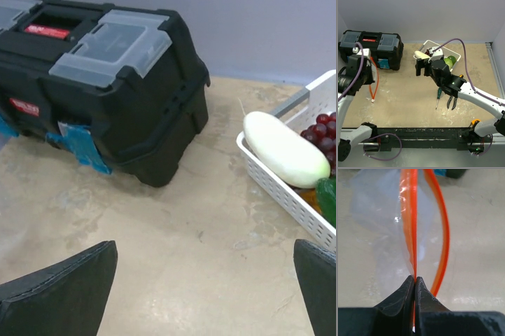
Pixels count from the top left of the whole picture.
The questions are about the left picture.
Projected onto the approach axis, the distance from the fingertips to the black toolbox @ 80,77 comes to 25.9 cm.
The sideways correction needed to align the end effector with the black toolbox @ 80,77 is 14.5 cm left.
